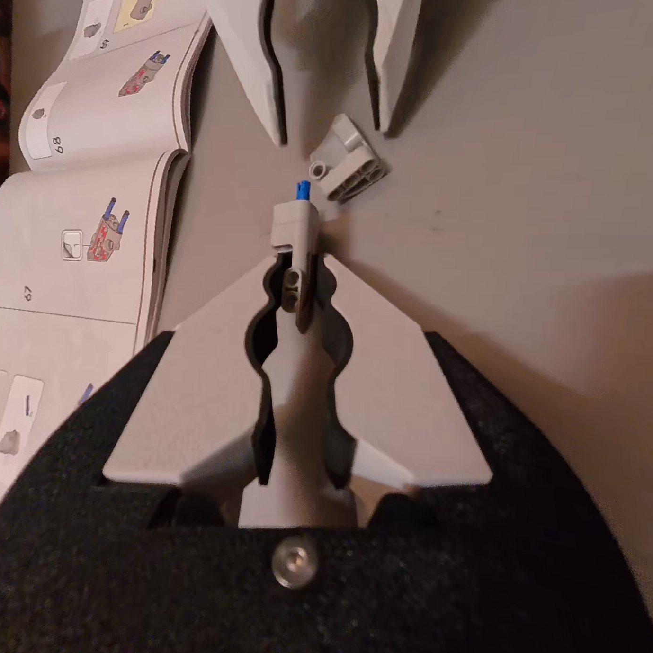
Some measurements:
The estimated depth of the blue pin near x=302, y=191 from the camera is 5.3 inches.
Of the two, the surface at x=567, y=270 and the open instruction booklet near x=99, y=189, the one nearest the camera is the surface at x=567, y=270.
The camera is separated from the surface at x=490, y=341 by 5.1 inches.
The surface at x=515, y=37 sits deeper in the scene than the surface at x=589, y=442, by 1.0 inches.
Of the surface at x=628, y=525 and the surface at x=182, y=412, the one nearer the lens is the surface at x=182, y=412.
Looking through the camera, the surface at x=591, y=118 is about 5.1 inches away.
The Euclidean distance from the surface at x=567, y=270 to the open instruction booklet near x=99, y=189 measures 8.3 inches.
